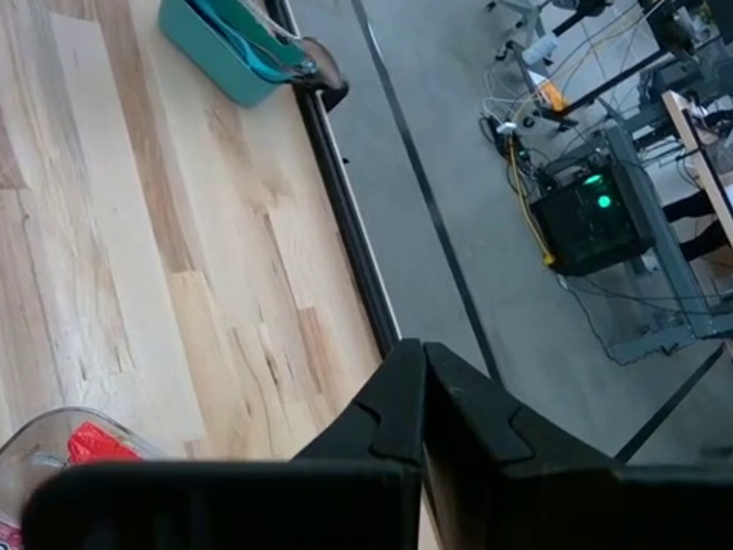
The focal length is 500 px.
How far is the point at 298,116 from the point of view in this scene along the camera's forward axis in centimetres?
64.3

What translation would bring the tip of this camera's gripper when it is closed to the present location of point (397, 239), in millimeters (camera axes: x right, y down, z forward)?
(119, -168, 1968)

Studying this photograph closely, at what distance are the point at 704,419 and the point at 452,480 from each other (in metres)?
4.43

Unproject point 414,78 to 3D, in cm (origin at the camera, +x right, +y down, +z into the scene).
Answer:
(25.9, -105.0, 265.0)

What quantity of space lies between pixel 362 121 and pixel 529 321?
4.222 feet

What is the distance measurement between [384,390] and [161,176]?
472mm

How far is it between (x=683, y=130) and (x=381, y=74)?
5.211ft

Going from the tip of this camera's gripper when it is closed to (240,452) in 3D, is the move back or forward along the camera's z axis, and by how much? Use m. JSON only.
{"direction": "forward", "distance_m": 0.336}

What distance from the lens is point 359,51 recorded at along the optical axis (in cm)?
240.1

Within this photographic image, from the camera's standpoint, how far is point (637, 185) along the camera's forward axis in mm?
2681

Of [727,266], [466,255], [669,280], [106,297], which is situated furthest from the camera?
[727,266]

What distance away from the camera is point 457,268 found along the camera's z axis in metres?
2.27

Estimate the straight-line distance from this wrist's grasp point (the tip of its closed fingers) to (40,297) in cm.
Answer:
38.4

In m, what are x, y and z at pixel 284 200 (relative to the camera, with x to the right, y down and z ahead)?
(-0.095, -0.086, 0.581)

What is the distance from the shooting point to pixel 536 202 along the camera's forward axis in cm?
296.9

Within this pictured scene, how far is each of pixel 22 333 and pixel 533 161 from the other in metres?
3.26

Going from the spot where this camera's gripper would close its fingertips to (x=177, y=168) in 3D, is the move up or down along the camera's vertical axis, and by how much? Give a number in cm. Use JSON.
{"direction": "up", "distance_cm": 12.6}

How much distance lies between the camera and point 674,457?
9.980ft

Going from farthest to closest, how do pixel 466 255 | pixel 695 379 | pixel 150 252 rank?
pixel 695 379
pixel 466 255
pixel 150 252

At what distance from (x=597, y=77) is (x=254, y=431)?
146.68 inches

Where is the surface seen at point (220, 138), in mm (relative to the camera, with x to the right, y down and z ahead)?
(-161, -151, 552)

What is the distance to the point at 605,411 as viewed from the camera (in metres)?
2.68

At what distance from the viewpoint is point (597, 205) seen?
2.75 meters

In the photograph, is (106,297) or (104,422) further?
(106,297)

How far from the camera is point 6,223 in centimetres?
38.9

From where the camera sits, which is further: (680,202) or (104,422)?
(680,202)

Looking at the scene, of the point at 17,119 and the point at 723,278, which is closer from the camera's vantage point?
the point at 17,119
